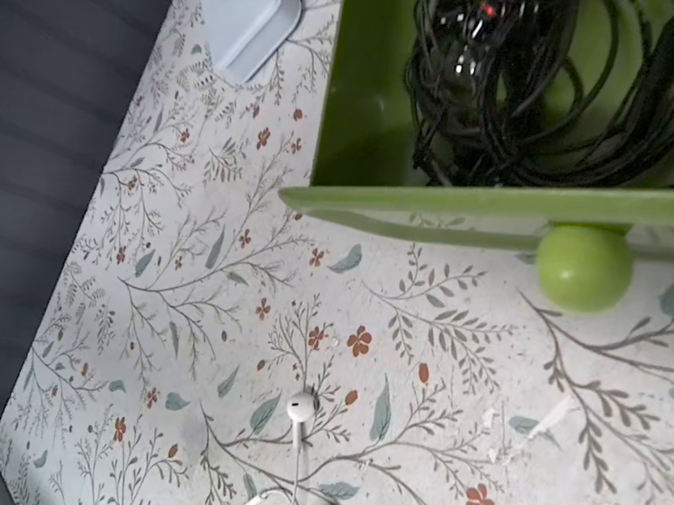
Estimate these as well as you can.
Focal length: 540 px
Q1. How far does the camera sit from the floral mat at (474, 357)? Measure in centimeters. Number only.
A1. 26.0

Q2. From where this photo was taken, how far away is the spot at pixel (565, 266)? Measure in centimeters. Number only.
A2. 12.9

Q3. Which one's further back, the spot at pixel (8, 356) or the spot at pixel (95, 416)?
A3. spot at pixel (8, 356)

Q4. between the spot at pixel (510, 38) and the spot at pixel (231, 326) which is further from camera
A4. spot at pixel (231, 326)

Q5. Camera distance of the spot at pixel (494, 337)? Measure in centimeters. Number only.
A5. 25.5

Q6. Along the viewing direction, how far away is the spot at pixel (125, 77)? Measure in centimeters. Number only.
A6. 69.0

